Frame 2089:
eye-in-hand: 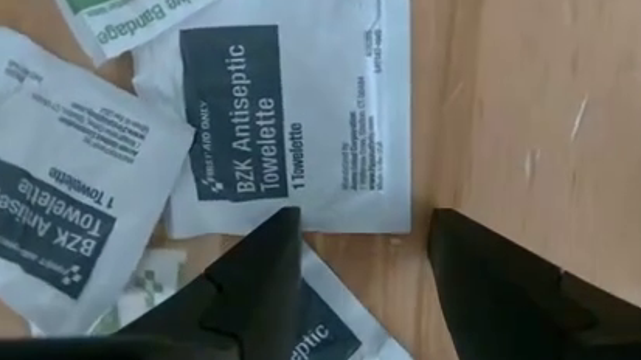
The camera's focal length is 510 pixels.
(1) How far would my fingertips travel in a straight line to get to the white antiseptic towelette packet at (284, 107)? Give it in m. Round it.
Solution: about 0.03 m
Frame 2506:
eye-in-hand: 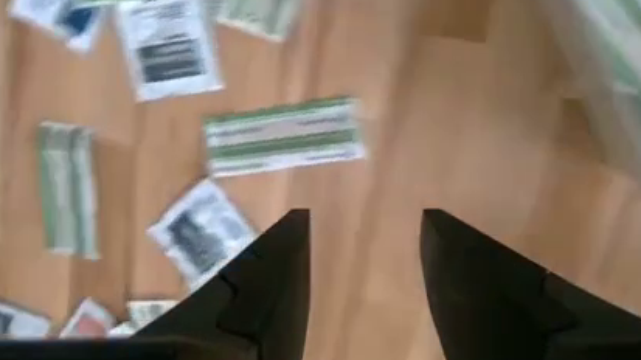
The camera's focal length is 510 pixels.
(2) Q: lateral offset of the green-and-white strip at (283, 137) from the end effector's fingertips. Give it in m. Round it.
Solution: 0.03 m to the left
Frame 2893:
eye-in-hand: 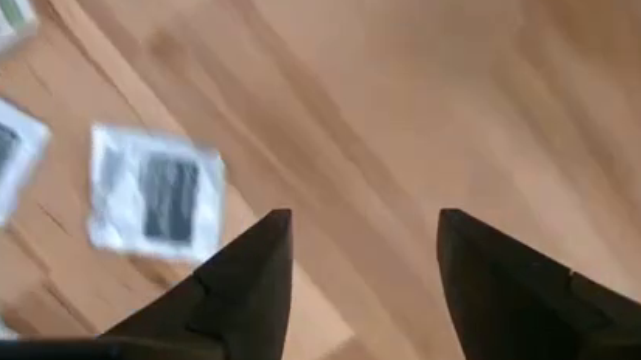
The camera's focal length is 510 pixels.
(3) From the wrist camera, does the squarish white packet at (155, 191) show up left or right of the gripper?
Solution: left
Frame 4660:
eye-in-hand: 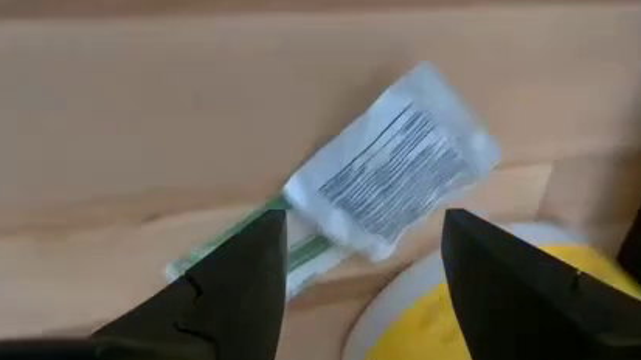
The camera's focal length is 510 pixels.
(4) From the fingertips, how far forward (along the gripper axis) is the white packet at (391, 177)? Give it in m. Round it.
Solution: about 0.04 m
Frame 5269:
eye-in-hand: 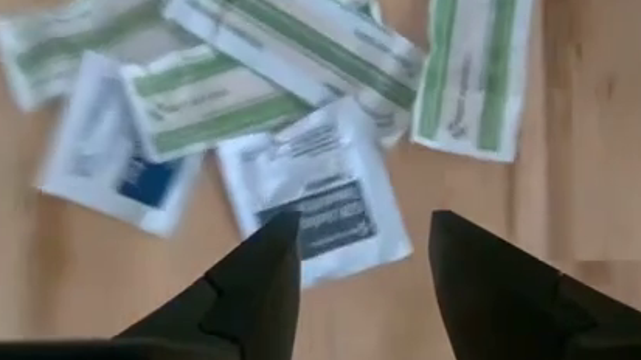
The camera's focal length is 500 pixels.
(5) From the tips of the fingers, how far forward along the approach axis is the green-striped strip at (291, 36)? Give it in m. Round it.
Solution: about 0.08 m
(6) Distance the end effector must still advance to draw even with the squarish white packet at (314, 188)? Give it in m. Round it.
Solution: about 0.05 m
